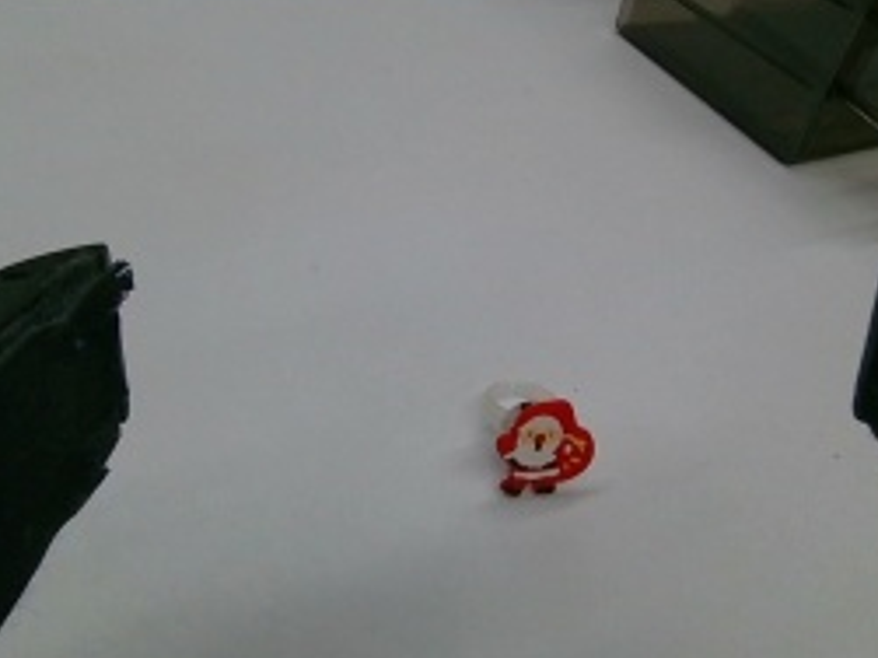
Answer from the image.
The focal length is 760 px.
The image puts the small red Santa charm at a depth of 187 mm.
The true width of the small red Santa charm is 24 mm.
